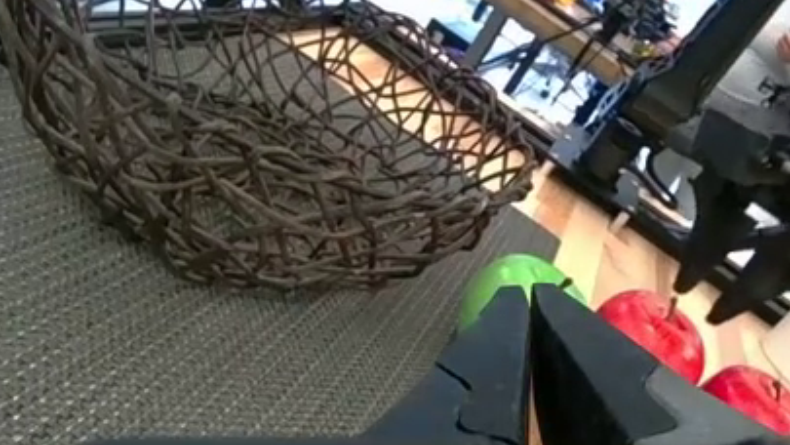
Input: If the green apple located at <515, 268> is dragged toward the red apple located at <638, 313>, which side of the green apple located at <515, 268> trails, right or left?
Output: left
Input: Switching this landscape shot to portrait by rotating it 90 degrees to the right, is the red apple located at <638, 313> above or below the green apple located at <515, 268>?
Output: below
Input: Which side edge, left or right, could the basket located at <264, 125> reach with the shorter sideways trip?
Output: left
